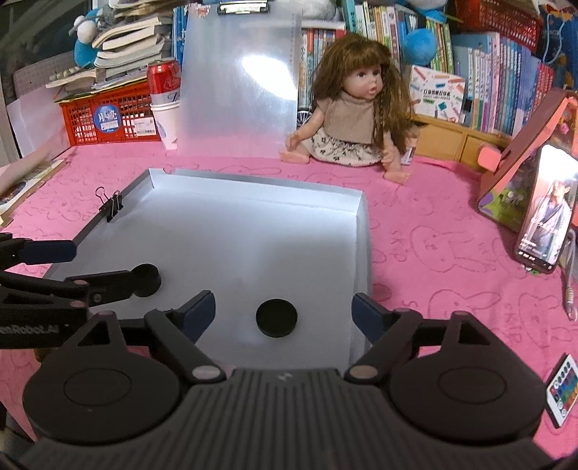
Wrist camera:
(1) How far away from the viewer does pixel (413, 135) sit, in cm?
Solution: 41.9cm
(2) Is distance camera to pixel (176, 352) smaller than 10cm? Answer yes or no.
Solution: yes
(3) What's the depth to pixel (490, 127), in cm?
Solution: 42.3cm
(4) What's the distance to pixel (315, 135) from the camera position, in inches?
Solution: 18.0in
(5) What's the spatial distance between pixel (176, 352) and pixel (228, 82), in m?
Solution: 0.486m
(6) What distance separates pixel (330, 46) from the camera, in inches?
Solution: 14.0in
